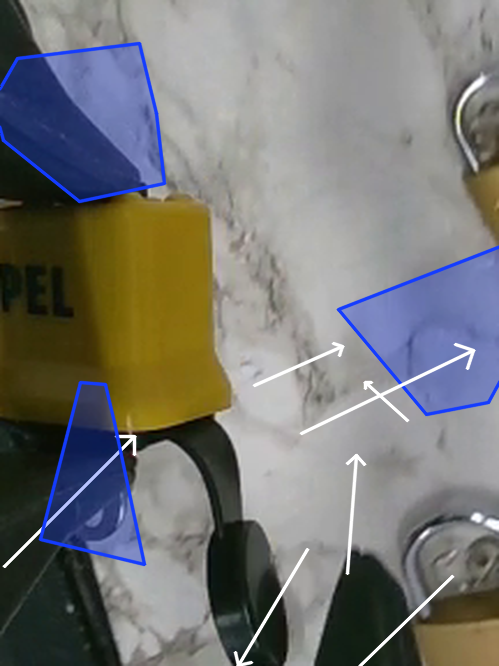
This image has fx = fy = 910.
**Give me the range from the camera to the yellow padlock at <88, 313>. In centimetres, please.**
13.3cm.

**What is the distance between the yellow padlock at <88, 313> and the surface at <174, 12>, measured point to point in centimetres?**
17.7cm.

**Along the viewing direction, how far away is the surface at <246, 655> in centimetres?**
13.0cm.

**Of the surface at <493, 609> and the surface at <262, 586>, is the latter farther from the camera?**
No.

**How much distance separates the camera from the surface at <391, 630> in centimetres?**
16.5cm.

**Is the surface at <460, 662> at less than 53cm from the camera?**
Yes.

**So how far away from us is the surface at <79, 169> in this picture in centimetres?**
11.5cm.

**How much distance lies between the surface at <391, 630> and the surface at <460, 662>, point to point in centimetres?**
22.6cm.

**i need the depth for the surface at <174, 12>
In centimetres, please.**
28.2cm.

